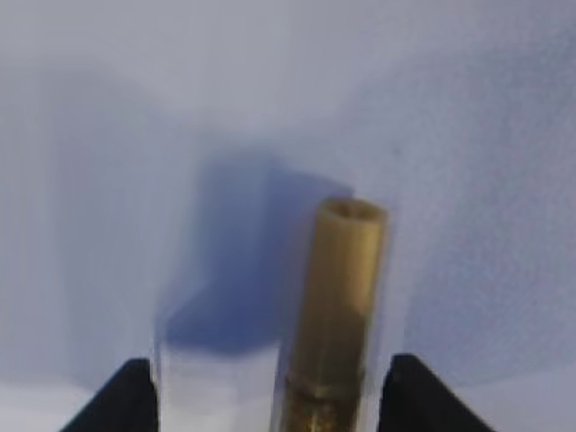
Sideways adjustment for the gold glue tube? 1.0 cm to the right.
